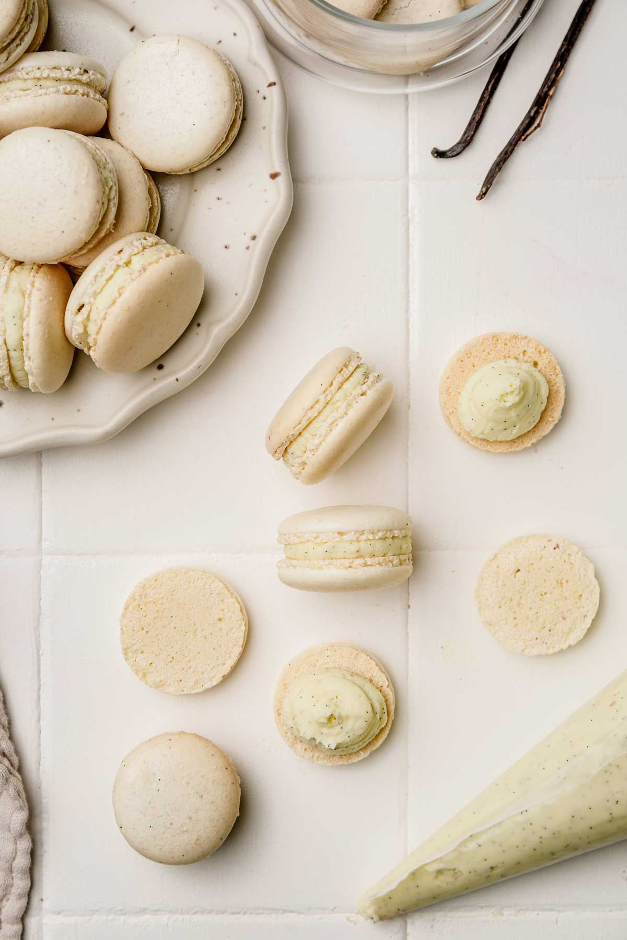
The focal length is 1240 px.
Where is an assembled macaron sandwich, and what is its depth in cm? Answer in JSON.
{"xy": [328, 415], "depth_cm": 40.2}
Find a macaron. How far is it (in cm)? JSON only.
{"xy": [175, 103], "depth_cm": 39.9}
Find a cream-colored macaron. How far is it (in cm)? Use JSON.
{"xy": [132, 302], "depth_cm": 38.5}
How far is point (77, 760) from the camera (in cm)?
43.5
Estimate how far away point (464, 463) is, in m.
0.434
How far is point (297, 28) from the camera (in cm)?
41.5
